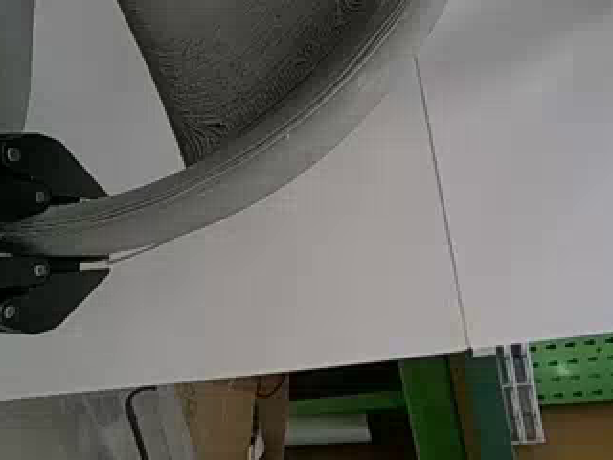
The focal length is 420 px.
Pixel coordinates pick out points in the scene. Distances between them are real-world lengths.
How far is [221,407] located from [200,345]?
0.413 m

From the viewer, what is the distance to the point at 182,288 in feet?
1.410

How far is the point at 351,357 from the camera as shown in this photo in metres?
0.406

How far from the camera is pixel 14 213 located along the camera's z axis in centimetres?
10.2

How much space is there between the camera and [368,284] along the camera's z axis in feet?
1.301

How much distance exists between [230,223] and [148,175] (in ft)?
0.331

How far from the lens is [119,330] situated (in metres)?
0.449

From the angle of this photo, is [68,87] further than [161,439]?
No

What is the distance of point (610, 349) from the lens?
47.65 inches

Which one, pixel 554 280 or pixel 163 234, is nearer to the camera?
pixel 163 234

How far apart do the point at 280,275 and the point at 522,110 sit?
25.5 centimetres

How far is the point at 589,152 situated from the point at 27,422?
0.849m

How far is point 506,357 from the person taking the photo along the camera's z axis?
1.089 m

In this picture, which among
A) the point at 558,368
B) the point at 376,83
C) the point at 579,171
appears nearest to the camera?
the point at 376,83

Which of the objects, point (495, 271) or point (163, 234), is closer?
point (163, 234)

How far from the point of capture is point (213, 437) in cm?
79.0

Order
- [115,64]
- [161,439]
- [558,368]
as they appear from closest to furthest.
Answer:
[115,64]
[161,439]
[558,368]

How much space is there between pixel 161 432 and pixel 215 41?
32.09 inches

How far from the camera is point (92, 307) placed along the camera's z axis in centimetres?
45.3

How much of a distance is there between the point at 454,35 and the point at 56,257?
13.90 inches

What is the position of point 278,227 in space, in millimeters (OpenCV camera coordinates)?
(-28, -3, 403)

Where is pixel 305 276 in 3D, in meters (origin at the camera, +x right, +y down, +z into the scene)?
(-0.002, 0.046, 0.406)

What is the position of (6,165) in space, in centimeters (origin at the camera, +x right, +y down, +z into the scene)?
(-7.9, -1.7, 10.2)
